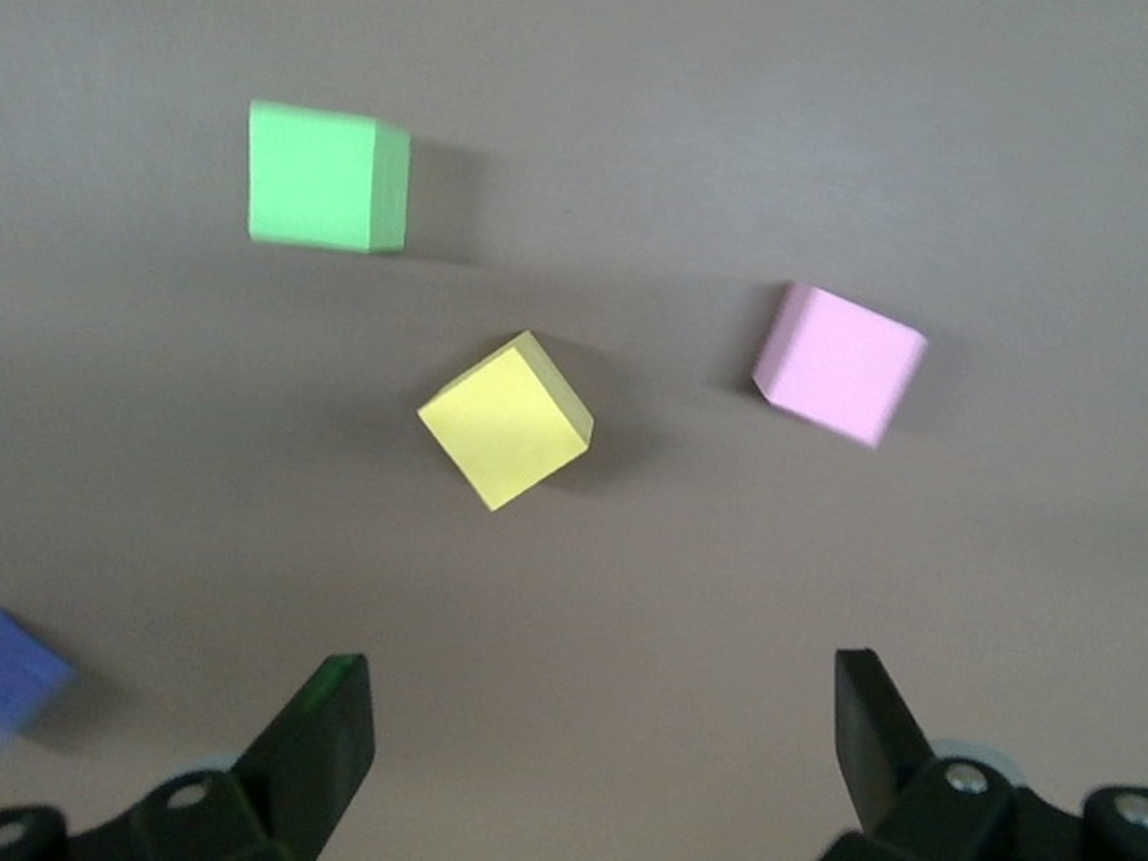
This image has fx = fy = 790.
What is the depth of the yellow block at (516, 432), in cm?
39.2
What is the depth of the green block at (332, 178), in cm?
37.2
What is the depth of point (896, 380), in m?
0.395
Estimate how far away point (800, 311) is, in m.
0.399
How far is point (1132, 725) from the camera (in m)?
0.495
